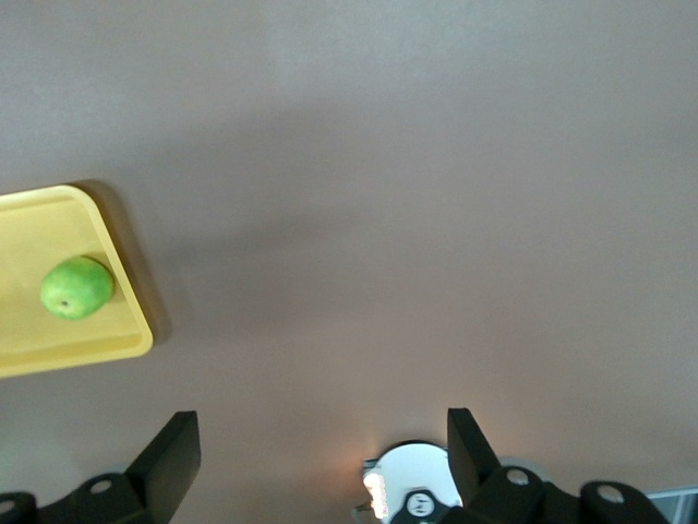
From where the picture was taken, point <265, 271> is about sixty-one centimetres away.
Along the camera's viewing axis, the tray @ <115, 342> is sixty-five centimetres out.
The range from the camera to the apple @ <77, 287> is fifty-five centimetres.
Going straight from the tray @ <115, 342> to the apple @ <77, 287> covers thirteen centimetres.
The camera sees point <193, 292> at a depth of sixty-two centimetres.
Relative to the camera, point <641, 325> sits at a depth of sixty-six centimetres.
